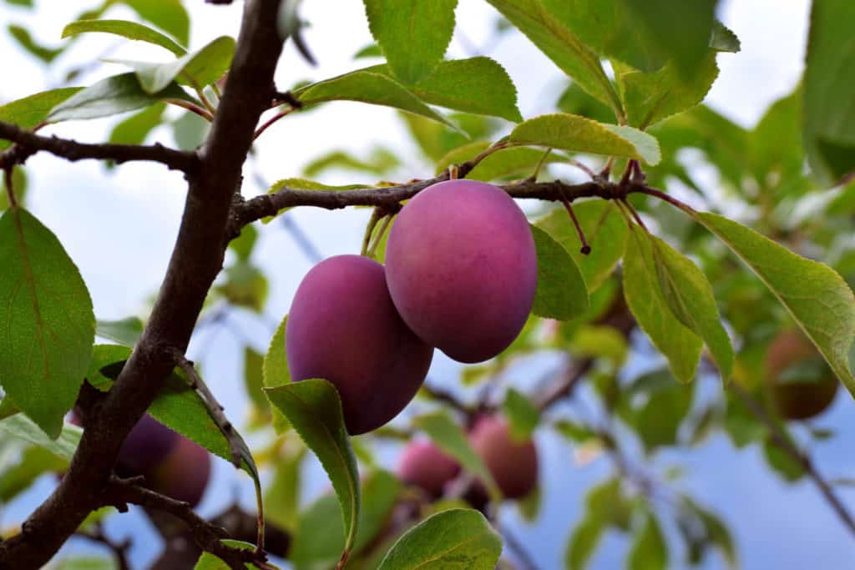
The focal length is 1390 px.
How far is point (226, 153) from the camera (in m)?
0.281
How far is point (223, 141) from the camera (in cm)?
27.9
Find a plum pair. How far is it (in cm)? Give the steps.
Pixel: (416, 300)
Edge pixels: (294, 379), (523, 216)
Size in pixels = √((523 - 294)² + (379 - 216)²) = 281 px
Real size ≈ 6.3 cm
Distance from the camera = focal length × real size / size in pixels = 1390 × 6.3 / 281 = 31.2 cm
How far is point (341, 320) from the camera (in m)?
0.315
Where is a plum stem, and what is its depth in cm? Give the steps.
Pixel: (576, 224)
Edge pixels: (562, 190), (589, 253)
Size in pixels = √((589 - 562)² + (253 - 190)²) = 69 px
Real size ≈ 1.8 cm
Distance from the camera = focal length × real size / size in pixels = 1390 × 1.8 / 69 = 36.3 cm
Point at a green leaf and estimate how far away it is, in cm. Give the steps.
Pixel: (325, 441)
Edge pixels: (299, 383), (352, 547)
Size in pixels = √((352 - 299)² + (547 - 383)²) = 172 px
Real size ≈ 3.9 cm
Distance from the camera = focal length × real size / size in pixels = 1390 × 3.9 / 172 = 31.5 cm
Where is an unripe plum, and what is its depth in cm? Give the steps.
Pixel: (462, 268)
Edge pixels: (449, 180), (476, 361)
Size in pixels = √((476 - 449)² + (361 - 180)²) = 183 px
Real size ≈ 4.0 cm
Distance from the camera = focal length × real size / size in pixels = 1390 × 4.0 / 183 = 30.4 cm
